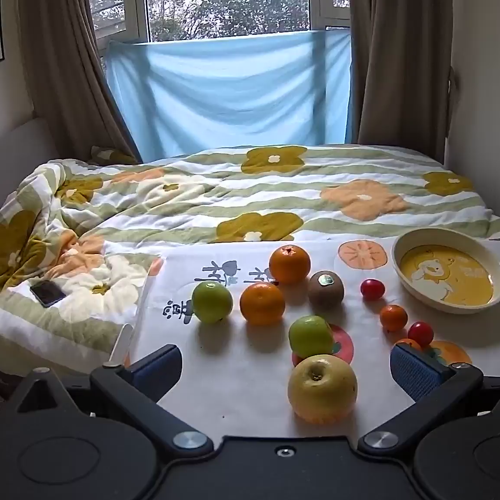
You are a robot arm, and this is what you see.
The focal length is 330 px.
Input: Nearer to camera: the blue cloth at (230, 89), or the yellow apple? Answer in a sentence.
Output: Of the blue cloth at (230, 89) and the yellow apple, nearest the camera position is the yellow apple.
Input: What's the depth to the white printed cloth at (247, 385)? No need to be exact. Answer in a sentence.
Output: Measured from the camera, the white printed cloth at (247, 385) is 36 centimetres away.
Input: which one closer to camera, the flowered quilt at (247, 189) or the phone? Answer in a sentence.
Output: Looking at the flowered quilt and the phone, what sits nearer the lens is the phone.
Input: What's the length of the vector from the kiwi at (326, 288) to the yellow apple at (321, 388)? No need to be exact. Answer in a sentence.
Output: The Euclidean distance from the kiwi to the yellow apple measures 16 centimetres.
